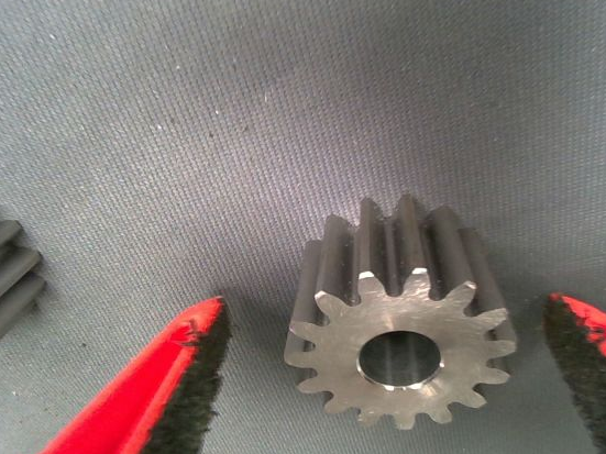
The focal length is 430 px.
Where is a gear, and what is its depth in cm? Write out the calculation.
Location: (365, 353)
Endpoints: (299, 292), (513, 337)
Size in the image = √((513 - 299)² + (337 - 292)²) = 219 px
Physical size ≈ 4.1 cm
Distance = focal length · physical size / size in the image = 430 · 4.1 / 219 = 8.1 cm
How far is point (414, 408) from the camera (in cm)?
8.6
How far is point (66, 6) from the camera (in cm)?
6.7
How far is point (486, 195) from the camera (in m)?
0.09
